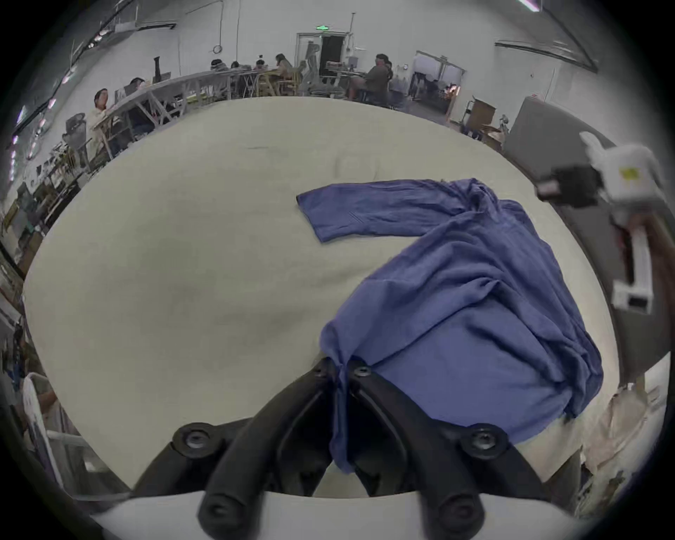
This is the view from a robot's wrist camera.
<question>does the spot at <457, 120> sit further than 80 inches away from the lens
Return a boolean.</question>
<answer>true</answer>
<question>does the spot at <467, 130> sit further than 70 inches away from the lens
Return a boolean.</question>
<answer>true</answer>
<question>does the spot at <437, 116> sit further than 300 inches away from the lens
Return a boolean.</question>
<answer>false</answer>
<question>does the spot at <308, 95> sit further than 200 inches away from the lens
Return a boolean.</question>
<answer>false</answer>
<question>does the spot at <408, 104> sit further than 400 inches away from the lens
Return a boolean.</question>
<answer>false</answer>
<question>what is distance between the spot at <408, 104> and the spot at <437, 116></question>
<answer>approximately 120 centimeters</answer>
